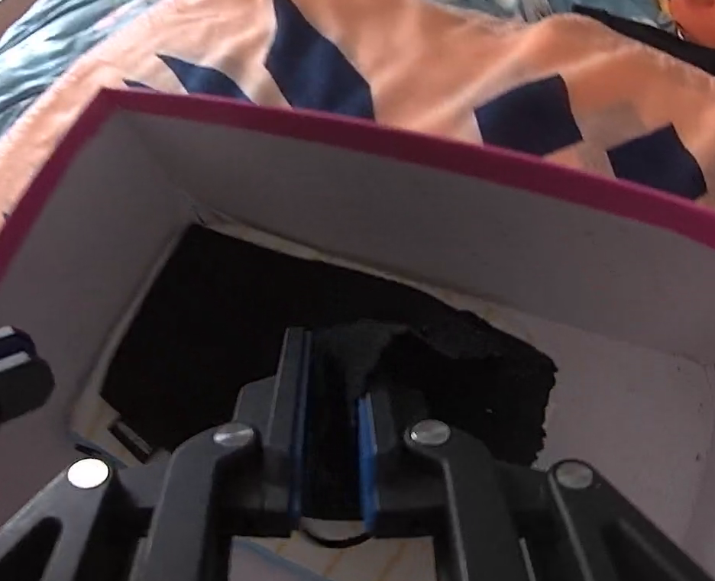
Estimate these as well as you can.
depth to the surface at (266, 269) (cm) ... 20.3
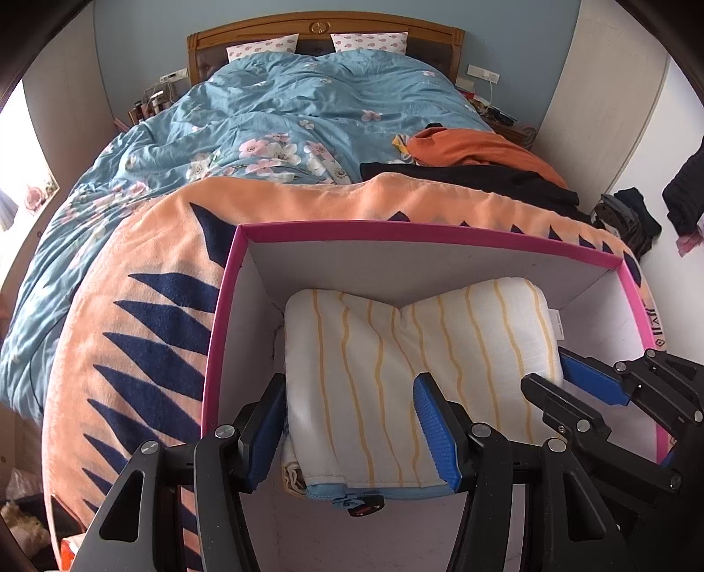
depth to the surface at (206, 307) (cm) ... 21.9
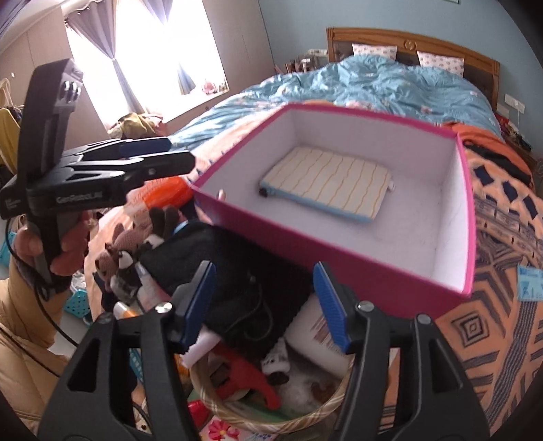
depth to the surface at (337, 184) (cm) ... 30.4
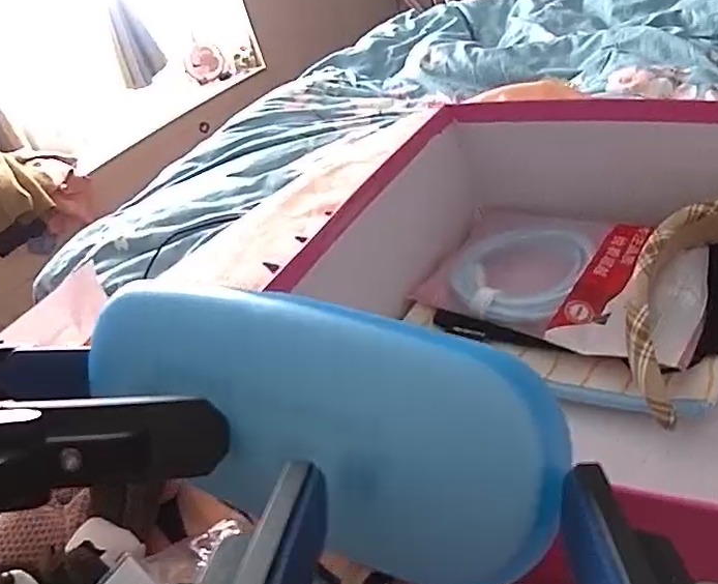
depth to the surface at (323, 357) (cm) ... 13.5
